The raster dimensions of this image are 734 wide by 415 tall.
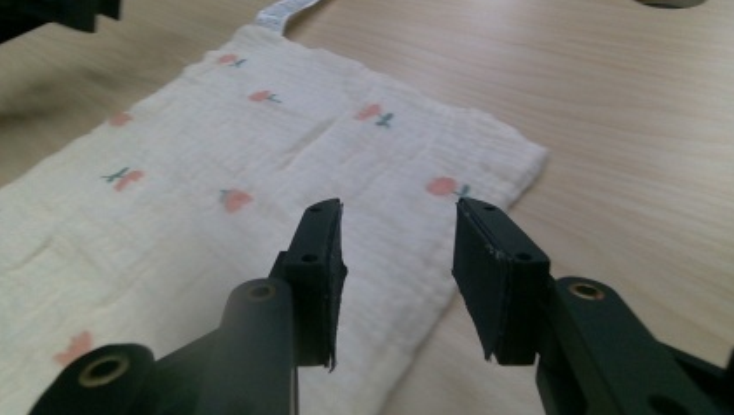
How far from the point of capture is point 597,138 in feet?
0.658

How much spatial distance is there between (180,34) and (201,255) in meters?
0.277

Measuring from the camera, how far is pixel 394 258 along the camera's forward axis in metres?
0.170

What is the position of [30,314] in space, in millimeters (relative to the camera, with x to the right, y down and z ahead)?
(-161, 51, 179)

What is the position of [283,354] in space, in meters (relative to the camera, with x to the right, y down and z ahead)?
(-0.012, 0.021, 0.053)

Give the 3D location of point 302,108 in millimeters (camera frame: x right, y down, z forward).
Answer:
(-43, -66, 253)

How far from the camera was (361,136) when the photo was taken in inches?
8.93

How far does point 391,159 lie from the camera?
0.211 m

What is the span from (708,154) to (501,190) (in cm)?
10.2

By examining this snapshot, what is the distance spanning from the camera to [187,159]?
0.774 ft

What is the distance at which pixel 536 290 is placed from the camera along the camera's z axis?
0.234 feet

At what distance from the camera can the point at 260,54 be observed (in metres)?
0.311

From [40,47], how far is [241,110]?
11.92 inches

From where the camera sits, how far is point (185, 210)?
0.679 feet

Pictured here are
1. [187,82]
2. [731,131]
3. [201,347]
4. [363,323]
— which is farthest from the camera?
[187,82]

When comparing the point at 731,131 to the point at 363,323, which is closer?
the point at 363,323

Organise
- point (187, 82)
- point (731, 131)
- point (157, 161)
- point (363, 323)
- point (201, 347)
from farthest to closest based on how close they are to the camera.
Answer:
point (187, 82) → point (157, 161) → point (731, 131) → point (363, 323) → point (201, 347)

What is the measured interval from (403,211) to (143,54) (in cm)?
30.7

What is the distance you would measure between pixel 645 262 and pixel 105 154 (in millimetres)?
312

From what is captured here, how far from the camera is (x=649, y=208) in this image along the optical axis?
0.555ft

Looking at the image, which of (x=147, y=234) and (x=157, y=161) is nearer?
(x=147, y=234)

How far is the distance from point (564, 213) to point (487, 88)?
4.12 inches
